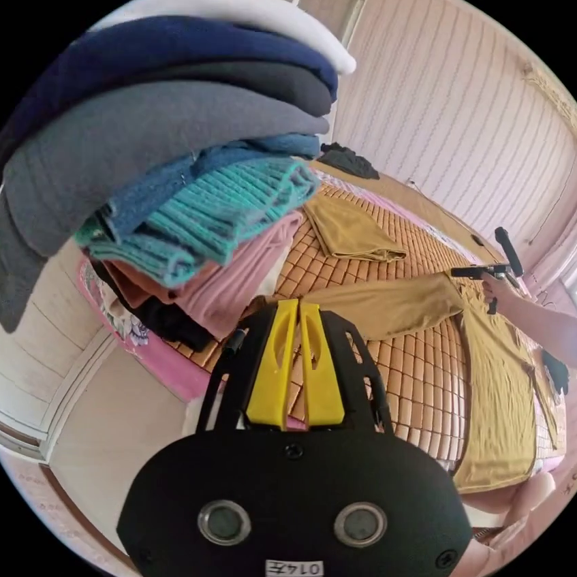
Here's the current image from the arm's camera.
Q: Estimate depth: pixel <157, 276>. Round it. Reply in plain English.
A: Relative to the camera, pixel <157, 276> sits at a depth of 0.10 m.
Q: is the camera less than 0.68 m away from pixel <325, 165>
Answer yes or no.
A: No.
Q: Which sits closer to the camera, pixel <403, 157> or pixel <192, 169>, in this frame? Reply in plain English.
A: Measured from the camera, the closer of pixel <403, 157> and pixel <192, 169> is pixel <192, 169>.
Q: What's the range from the camera to pixel <385, 137>? Round it. Reply in plain English.
A: Pixel <385, 137> sits 1.23 m from the camera.
Q: Need depth of pixel <154, 231> from the camera. Round it. Reply in plain English.
A: Pixel <154, 231> appears at a camera distance of 0.10 m.
Q: What's the range from the camera to pixel <370, 148>? Round it. Reply in plain English.
A: The camera's distance to pixel <370, 148> comes out to 1.36 m.
